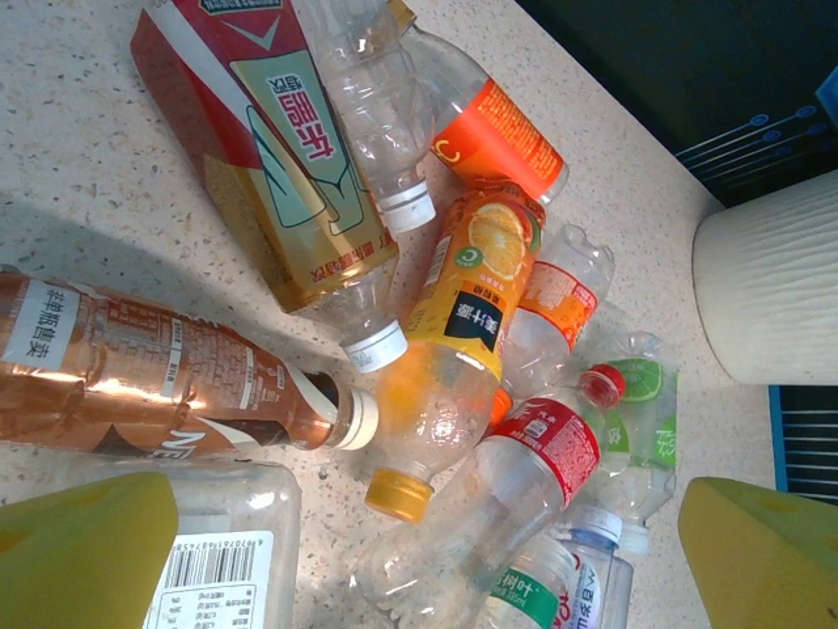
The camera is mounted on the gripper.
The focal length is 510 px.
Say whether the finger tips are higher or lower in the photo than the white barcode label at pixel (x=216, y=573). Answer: higher
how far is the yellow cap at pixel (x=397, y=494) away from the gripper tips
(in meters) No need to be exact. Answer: 0.16 m
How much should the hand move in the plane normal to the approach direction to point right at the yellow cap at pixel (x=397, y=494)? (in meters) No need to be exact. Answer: 0.01 m to the left; 0.11 m down
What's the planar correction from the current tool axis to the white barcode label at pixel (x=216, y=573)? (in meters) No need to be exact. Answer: 0.07 m to the left; 0.09 m down
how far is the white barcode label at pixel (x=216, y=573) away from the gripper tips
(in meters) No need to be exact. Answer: 0.12 m
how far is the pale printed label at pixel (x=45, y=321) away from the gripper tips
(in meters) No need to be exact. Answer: 0.13 m
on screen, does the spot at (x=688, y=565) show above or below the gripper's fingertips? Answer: below
